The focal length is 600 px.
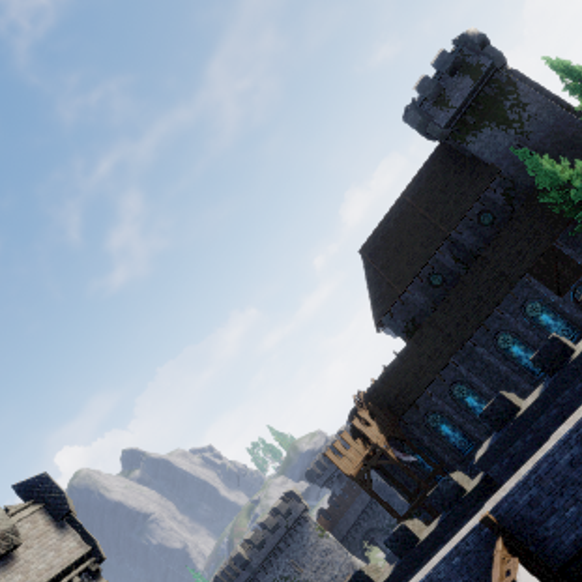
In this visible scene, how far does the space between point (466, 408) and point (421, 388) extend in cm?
351

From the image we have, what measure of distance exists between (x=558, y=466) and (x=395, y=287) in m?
30.2

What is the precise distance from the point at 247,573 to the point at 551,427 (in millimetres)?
55246

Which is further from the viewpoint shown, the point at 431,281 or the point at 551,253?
the point at 431,281

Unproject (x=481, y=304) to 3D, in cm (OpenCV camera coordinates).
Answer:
(1380, 84, 4377)

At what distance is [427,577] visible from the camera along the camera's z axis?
68.8ft

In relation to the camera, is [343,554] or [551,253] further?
[343,554]

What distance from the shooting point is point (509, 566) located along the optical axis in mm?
17979

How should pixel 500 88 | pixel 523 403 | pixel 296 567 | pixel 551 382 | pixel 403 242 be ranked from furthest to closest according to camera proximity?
pixel 296 567 → pixel 403 242 → pixel 500 88 → pixel 523 403 → pixel 551 382

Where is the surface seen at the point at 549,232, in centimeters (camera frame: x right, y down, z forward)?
(1771, -408, 4148)

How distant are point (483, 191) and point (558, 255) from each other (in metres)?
7.30

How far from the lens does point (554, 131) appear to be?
43554 mm

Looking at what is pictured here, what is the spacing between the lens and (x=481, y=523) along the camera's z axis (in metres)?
19.9

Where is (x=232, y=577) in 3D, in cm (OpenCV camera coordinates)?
(-686, 3357, 7140)

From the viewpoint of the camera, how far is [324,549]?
7255 centimetres

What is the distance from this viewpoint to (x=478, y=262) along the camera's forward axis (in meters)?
44.8

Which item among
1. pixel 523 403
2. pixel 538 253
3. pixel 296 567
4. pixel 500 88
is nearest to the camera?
pixel 523 403

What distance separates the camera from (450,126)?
4565 centimetres

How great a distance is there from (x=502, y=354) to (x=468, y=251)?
27.3 ft

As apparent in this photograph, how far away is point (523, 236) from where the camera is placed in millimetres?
42797

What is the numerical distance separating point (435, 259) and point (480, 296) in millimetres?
5139

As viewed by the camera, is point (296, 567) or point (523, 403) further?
point (296, 567)

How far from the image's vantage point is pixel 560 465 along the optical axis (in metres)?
19.1
